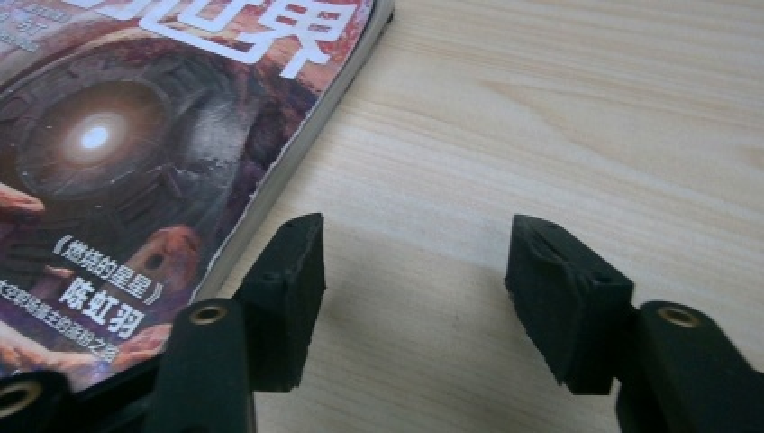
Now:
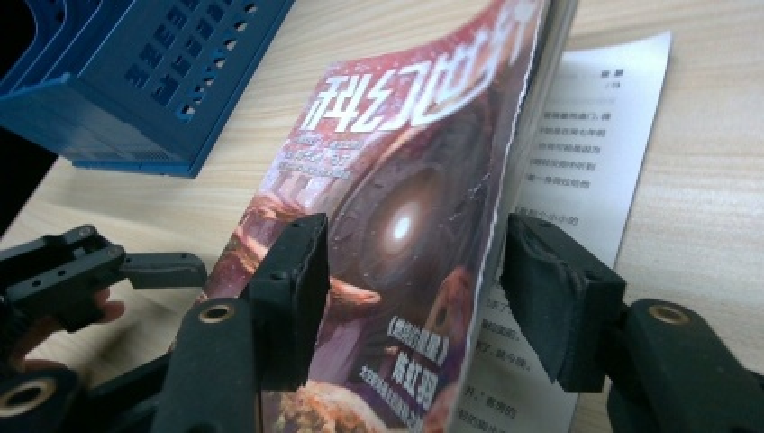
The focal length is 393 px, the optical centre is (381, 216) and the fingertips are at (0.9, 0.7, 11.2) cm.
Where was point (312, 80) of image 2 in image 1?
out of view
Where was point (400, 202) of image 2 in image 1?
[99, 107]
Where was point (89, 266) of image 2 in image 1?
out of view
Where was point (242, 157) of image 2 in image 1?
out of view
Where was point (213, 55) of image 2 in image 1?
out of view
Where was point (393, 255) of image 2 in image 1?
[75, 164]
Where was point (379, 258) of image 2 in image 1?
[51, 160]
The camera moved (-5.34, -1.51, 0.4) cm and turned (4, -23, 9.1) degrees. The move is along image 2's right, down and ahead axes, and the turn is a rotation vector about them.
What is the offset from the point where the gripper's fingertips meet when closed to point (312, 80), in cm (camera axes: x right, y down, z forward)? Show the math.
In image 1: out of view, so can't triangulate
Depth by eye ≈ 27.0 cm
Right of the camera = (x − centre x) × depth / focal length = (312 − 381) × 27.0 / 393 = -4.7 cm
Down from the camera = (y − centre y) × depth / focal length = (80 − 216) × 27.0 / 393 = -9.3 cm
Offset = (right, down, depth) − fingertips = (-4.7, -9.3, 27.0) − (0.9, 0.7, 11.2) = (-5.6, -10.0, 15.8) cm
Would closing now pinch that exact spot? no
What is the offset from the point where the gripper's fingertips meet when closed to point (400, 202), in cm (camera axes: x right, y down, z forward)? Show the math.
In image 1: (99, 107)
Lens distortion: small
Without the rotation = (99, 107) rotated by (-4, 23, -9.1) degrees = (286, 178)
Parallax in x = 286 − 400 = -114 px
Pixels from centre = 286 − 381 = -95 px
Depth = (focal length × move right − pixels from centre × move ahead) / parallax = (393 × (-5.34) − (-95) × 0.4) / (-114) = (-2098.62 − (-38)) / (-114) = -2060.62 / (-114) = 18.1 cm
Right of the camera = (x − centre x) × depth / focal length = (400 − 381) × 18.1 / 393 = 0.9 cm
Down from the camera = (y − centre y) × depth / focal length = (202 − 216) × 18.1 / 393 = -0.6 cm
Offset = (right, down, depth) − fingertips = (0.9, -0.6, 18.1) − (0.9, 0.7, 11.2) = (0.0, -1.3, 6.9) cm
Would closing now pinch that exact spot? no
